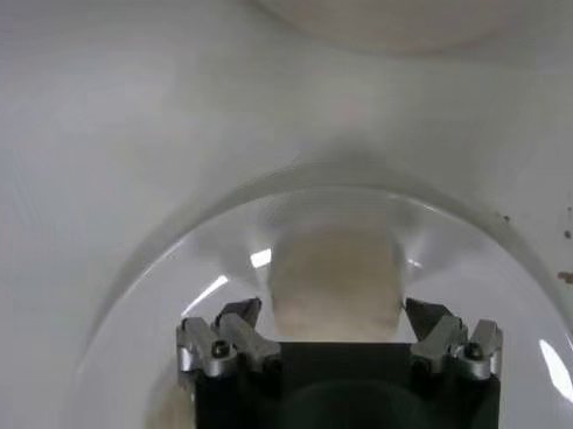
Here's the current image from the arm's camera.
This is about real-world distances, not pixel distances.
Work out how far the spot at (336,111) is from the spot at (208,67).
About 9.3 cm apart.

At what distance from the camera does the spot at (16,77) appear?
27.2 cm.

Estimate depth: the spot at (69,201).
About 26.2 cm.

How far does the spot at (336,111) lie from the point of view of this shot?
Somewhere near 26.4 cm.

